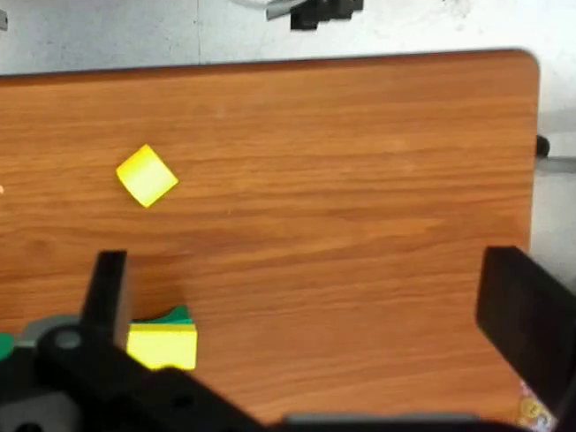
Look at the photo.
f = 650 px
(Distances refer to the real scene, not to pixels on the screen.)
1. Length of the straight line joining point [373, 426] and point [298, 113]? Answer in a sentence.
That's roughly 39.3 centimetres.
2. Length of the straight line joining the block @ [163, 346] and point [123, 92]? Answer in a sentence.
That's roughly 18.2 centimetres.
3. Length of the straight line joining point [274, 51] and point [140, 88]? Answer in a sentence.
That's roughly 78.3 centimetres.
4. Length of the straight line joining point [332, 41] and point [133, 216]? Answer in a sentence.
That's roughly 88.0 centimetres.
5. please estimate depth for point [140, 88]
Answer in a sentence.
I'd say 44.1 centimetres.
